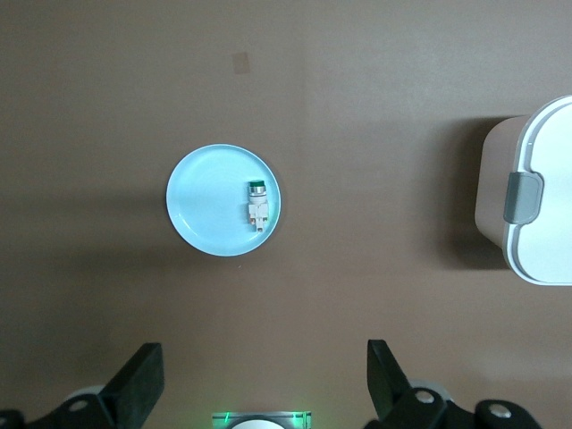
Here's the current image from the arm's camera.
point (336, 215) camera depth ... 0.581 m.
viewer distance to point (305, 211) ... 0.580 m.
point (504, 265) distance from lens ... 0.603 m.
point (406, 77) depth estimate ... 0.528 m.
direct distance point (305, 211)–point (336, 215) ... 0.053 m.
